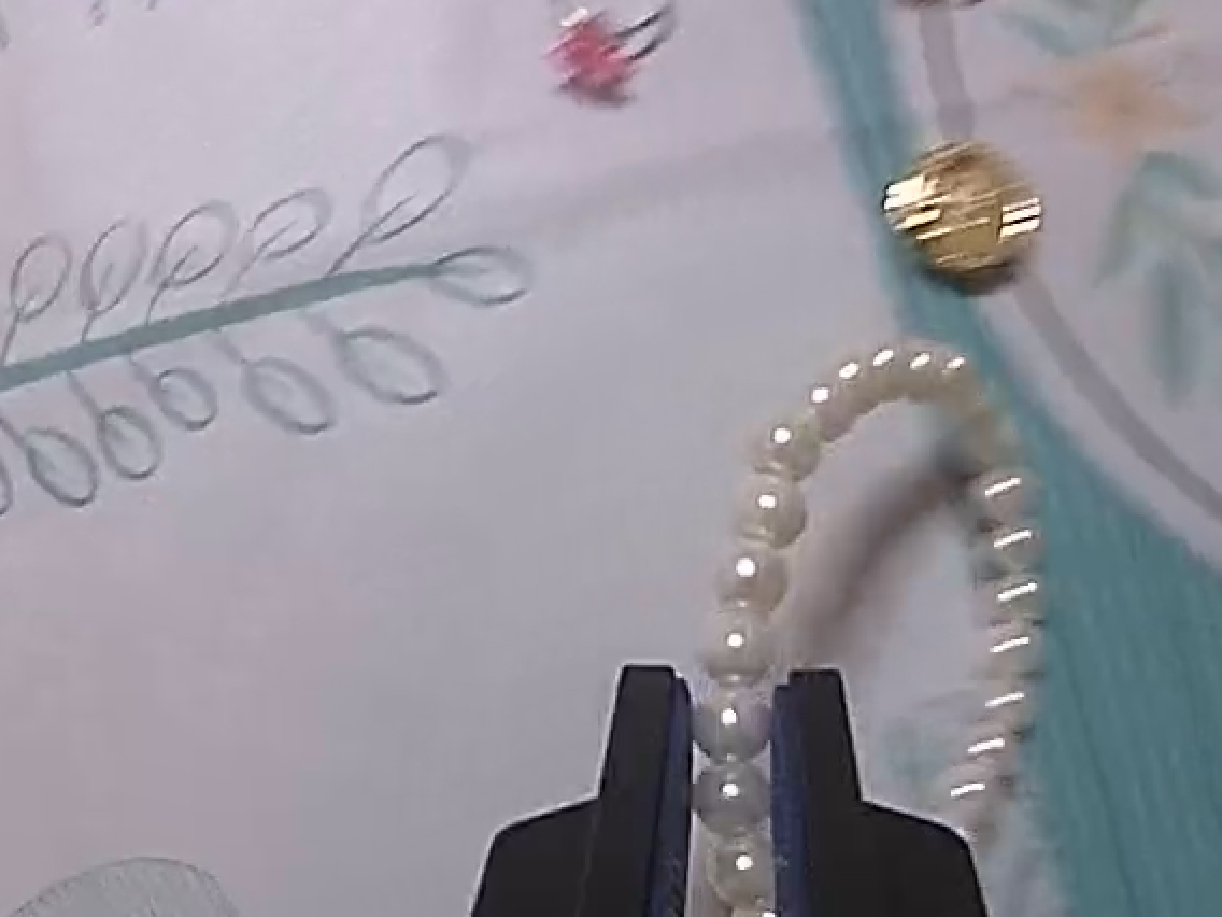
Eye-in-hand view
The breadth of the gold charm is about 2.2 centimetres.
